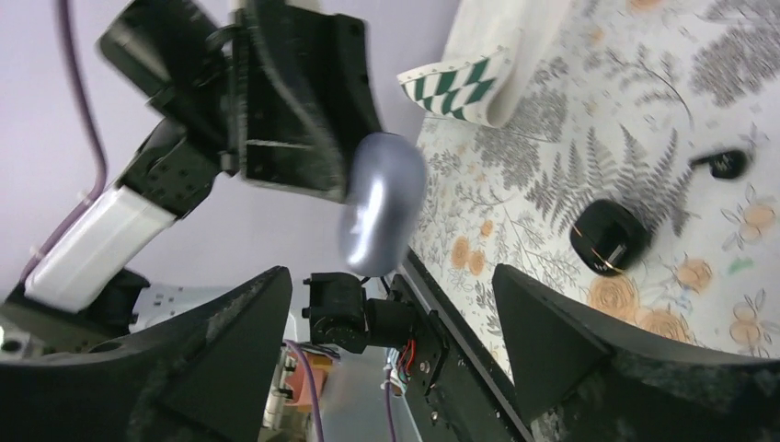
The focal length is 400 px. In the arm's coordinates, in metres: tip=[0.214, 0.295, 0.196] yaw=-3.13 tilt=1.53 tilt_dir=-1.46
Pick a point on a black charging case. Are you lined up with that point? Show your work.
Black charging case: at (608, 237)
Where the gripper would land if lowered straight down: (719, 335)
Gap right in the picture ≈ -0.024 m
Gap up in the picture ≈ 0.070 m
Picture right, in the arm's axes = (cos(yaw), sin(yaw)) = (cos(-3.13), sin(-3.13)) = (-1.000, -0.012)
Picture up, in the arm's axes = (-sin(yaw), cos(yaw)) = (0.012, -1.000)
Move = gap right × picture right + gap up × picture up = -0.024 × (-1.000, -0.012) + 0.070 × (0.012, -1.000) = (0.025, -0.070) m
Goal = tip + move = (0.214, 0.295) + (0.025, -0.070) = (0.239, 0.225) m
Distance to move = √(0.025² + (-0.070)²) = 0.074 m
Lined up (within 0.02 m)? 0.074 ≥ 0.02, so no
